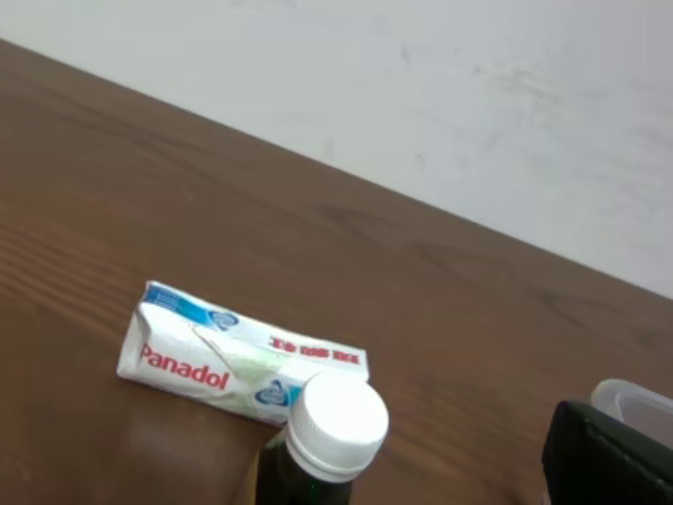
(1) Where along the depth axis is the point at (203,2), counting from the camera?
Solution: 57 cm
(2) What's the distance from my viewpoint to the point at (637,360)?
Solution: 53 cm
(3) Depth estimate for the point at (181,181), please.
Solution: 50 cm
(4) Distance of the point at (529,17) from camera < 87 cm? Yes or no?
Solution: yes
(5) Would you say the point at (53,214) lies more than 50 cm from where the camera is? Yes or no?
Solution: no
